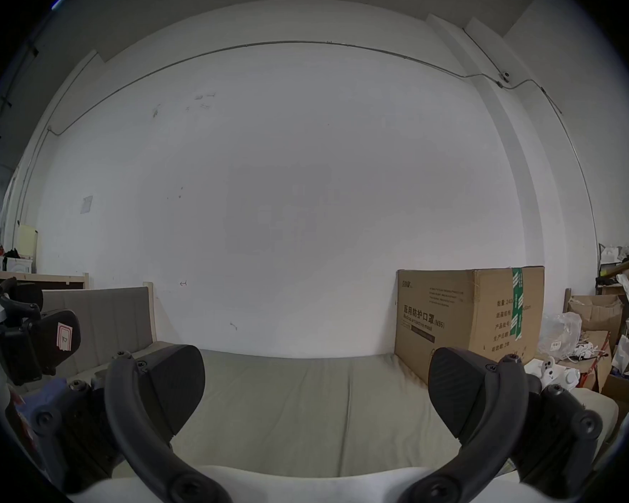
depth from camera for pixel (367, 170)
Tell me briefly. Close to 1.133 m.
camera to pixel (277, 220) distance pls
Tell me briefly. Around 1.094 m.
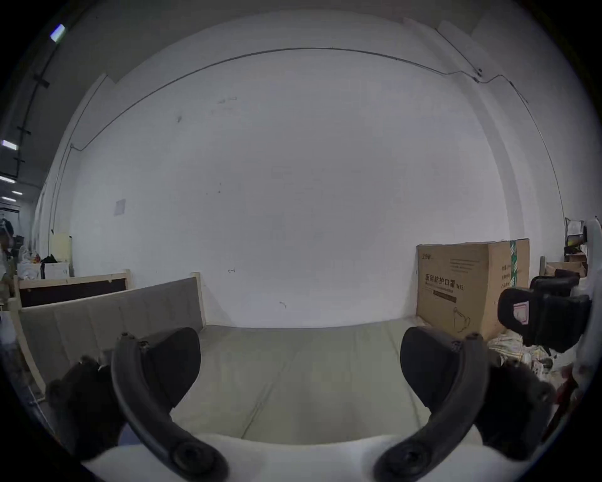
depth from camera for pixel (250, 200)
Tell me briefly. Close to 1.121 m.
camera to pixel (237, 101) distance pls
Tell me briefly. Around 1.171 m.
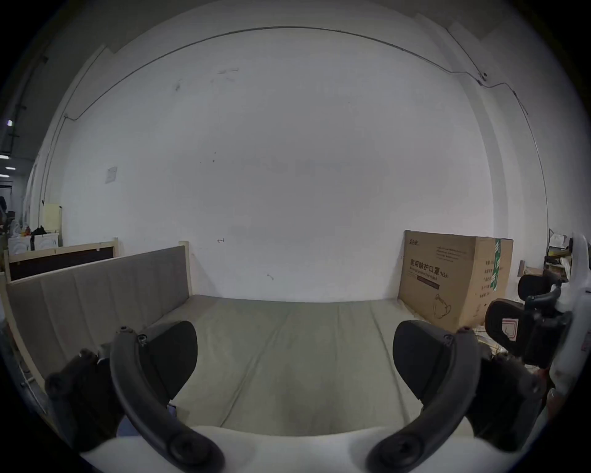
depth from camera for pixel (299, 288)
Tell me briefly. Close to 1.099 m.
camera to pixel (286, 204) distance pls
Tell me briefly. Around 1.065 m.
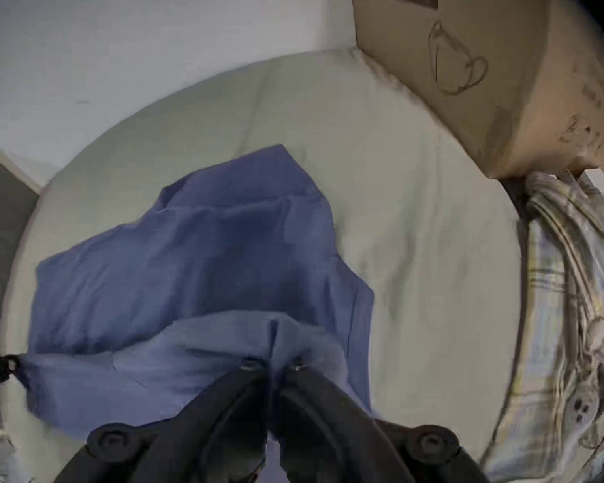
depth from camera for pixel (290, 70)
Tell me briefly. Close to 0.453 m.
camera to pixel (337, 83) distance pls
Tell me briefly. Around 0.390 m.
